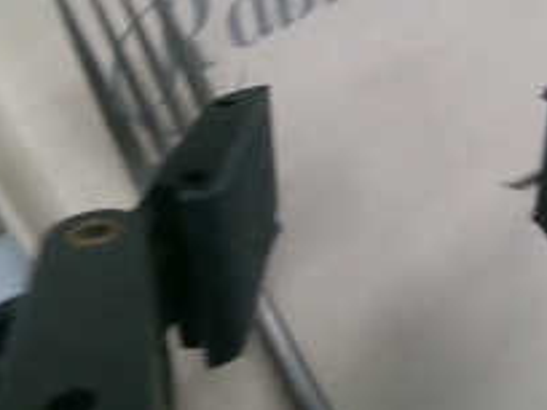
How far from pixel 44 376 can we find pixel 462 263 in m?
0.097

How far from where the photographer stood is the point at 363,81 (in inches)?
5.50

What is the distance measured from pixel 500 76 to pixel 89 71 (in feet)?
0.323

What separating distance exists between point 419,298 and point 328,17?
7.2 centimetres

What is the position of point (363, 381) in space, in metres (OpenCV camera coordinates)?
(0.020, 0.038, 0.125)

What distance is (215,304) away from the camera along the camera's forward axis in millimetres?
85

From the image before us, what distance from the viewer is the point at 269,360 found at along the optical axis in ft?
0.412

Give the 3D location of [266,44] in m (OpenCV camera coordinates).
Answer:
(-0.001, -0.038, 0.140)

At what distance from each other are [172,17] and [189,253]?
0.255 ft

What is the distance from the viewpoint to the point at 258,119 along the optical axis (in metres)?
0.100

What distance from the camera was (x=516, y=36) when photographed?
145mm

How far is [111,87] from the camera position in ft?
0.446

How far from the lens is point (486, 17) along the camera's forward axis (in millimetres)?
146

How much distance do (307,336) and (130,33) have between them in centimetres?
7.9

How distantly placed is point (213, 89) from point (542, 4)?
9.1 centimetres

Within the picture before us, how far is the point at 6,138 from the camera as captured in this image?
5.15 inches

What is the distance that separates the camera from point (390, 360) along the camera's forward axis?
126 millimetres

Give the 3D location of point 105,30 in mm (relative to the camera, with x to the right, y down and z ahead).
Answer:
(-37, -40, 138)
